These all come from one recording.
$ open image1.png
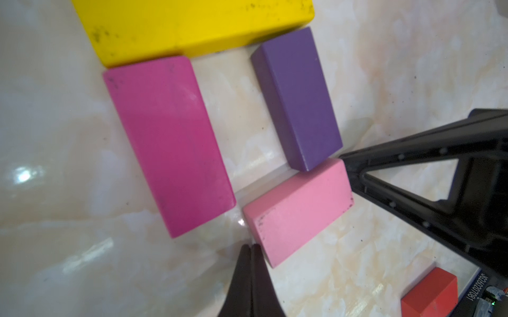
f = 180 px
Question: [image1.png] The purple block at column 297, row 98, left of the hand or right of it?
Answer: Right, I think.

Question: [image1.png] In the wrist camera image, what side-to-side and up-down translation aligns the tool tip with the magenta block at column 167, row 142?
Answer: 30 mm left and 63 mm up should do it.

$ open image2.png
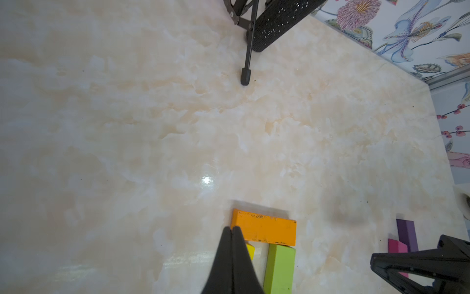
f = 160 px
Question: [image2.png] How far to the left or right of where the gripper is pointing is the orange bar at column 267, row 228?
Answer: 41 mm right, approximately.

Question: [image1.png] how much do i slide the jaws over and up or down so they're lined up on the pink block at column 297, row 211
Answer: 23 mm right and 24 mm up, roughly.

